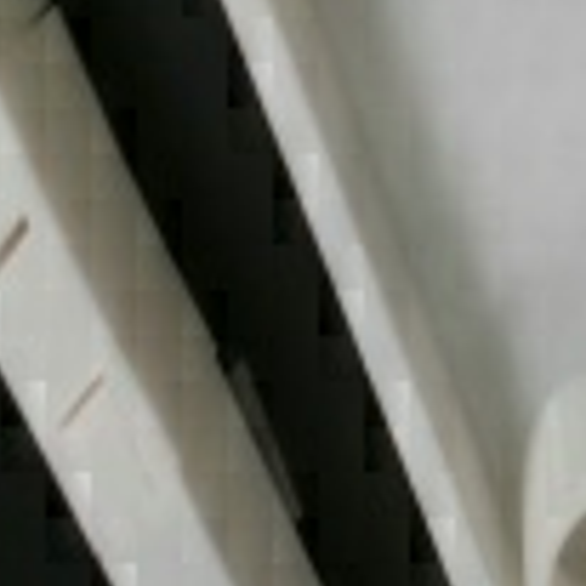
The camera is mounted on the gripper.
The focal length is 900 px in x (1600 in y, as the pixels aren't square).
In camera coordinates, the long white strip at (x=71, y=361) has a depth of 16.9 centimetres.
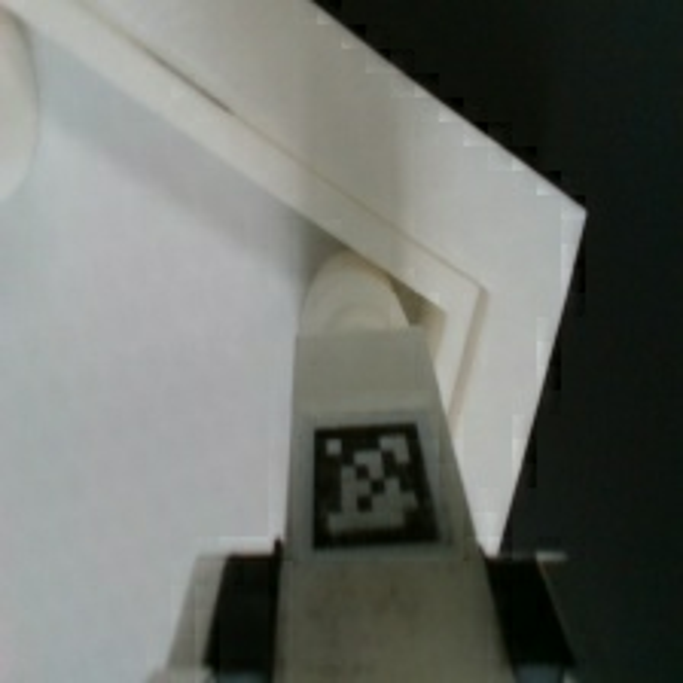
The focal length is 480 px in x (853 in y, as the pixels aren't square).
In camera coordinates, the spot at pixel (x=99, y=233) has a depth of 14.4 centimetres.
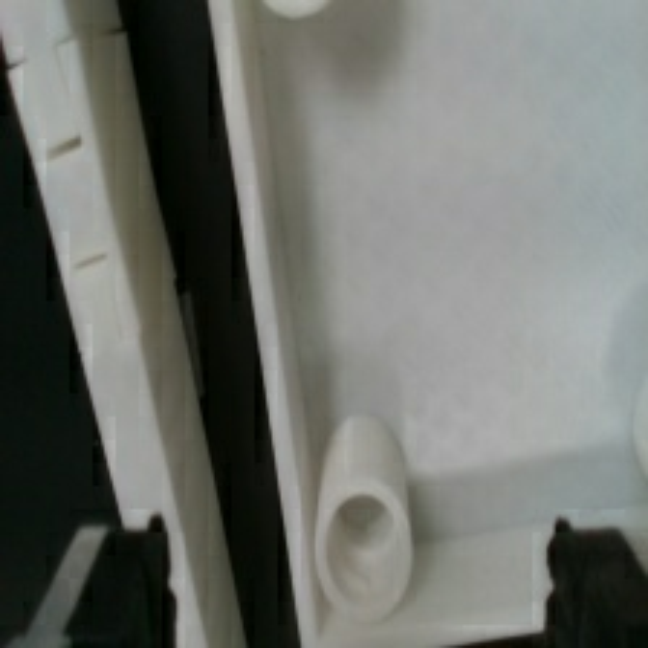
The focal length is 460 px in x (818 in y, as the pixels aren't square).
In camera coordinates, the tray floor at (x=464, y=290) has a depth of 15.9 centimetres.
